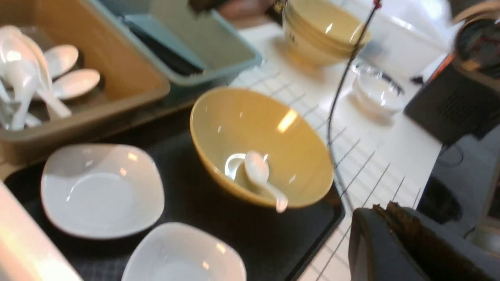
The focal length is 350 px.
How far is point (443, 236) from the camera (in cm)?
9.6
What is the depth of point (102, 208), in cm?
41.1
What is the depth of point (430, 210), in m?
1.566
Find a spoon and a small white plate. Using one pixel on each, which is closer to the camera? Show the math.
Spoon: pixel (75, 83), depth ≈ 50.1 cm
Small white plate: pixel (103, 195), depth ≈ 42.3 cm
Depths: 42.3 < 50.1
Answer: small white plate
